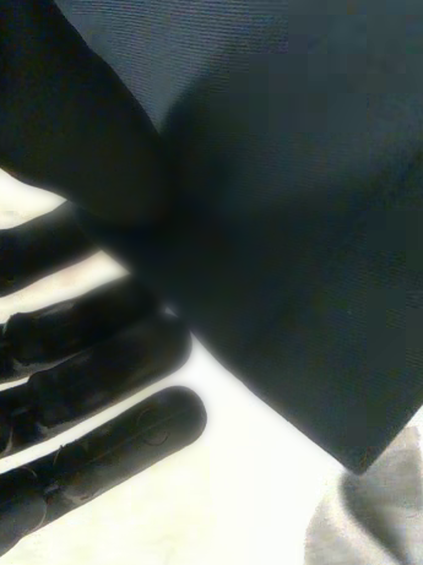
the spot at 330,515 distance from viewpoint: 33 cm
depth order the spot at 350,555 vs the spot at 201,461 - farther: The spot at 201,461
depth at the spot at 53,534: 58 cm
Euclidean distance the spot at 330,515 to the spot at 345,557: 3 cm
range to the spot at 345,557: 34 cm
